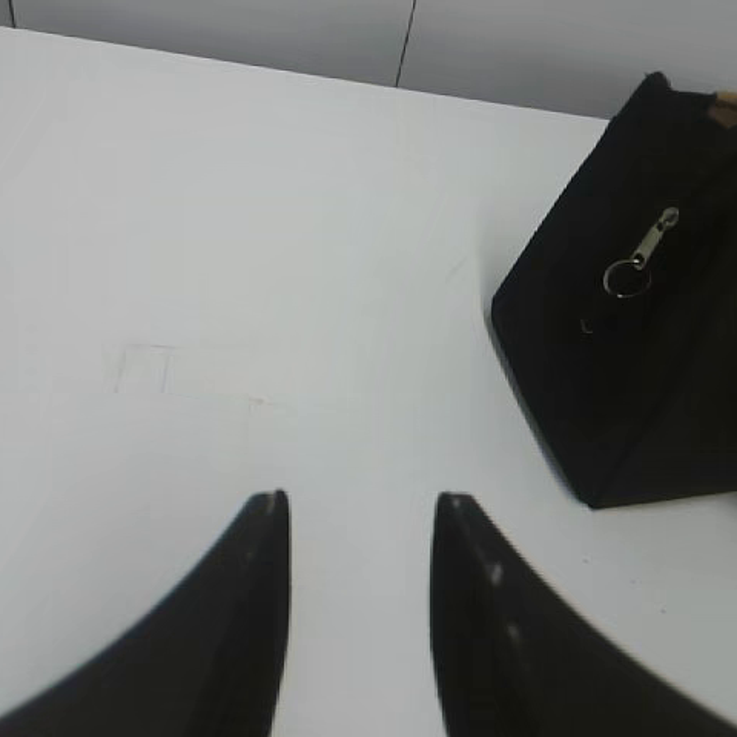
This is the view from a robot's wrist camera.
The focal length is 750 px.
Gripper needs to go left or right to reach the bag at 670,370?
That's right.

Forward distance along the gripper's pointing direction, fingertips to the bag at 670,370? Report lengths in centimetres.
Around 24.1 centimetres to go.

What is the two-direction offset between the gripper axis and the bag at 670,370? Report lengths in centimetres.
You'd move 15.1 centimetres to the right and 6.7 centimetres down.

